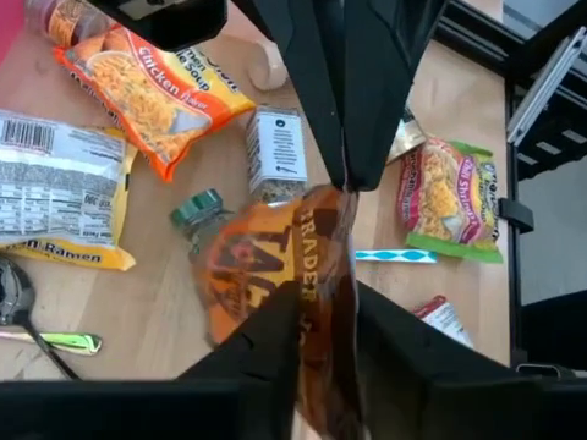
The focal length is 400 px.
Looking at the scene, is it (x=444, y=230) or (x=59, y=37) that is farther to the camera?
(x=444, y=230)

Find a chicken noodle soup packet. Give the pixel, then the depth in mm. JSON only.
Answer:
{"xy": [149, 86], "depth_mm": 318}

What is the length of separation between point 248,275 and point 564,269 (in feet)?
6.926

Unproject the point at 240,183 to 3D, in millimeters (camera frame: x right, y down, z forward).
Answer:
(-49, -33, 363)

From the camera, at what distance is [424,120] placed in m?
0.487

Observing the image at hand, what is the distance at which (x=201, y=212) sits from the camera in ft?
0.994

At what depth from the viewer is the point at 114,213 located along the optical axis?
0.287 m

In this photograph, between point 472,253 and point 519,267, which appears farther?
point 519,267

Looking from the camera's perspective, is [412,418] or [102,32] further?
[102,32]

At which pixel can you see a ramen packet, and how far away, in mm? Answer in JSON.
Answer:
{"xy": [15, 183], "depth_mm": 244}

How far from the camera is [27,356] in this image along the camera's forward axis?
261 millimetres

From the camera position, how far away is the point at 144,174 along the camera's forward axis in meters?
0.330

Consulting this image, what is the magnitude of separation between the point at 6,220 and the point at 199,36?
0.585 ft

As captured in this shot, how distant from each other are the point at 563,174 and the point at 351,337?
7.849ft

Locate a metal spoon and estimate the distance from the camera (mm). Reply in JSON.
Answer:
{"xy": [10, 300], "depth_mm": 257}

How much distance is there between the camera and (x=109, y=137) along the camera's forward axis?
0.312 m

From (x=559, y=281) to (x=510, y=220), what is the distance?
5.283 feet

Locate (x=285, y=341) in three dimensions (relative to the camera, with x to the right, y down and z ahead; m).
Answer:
(-0.001, 0.022, 0.070)

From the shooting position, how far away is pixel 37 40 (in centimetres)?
32.5

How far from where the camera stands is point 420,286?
409 millimetres
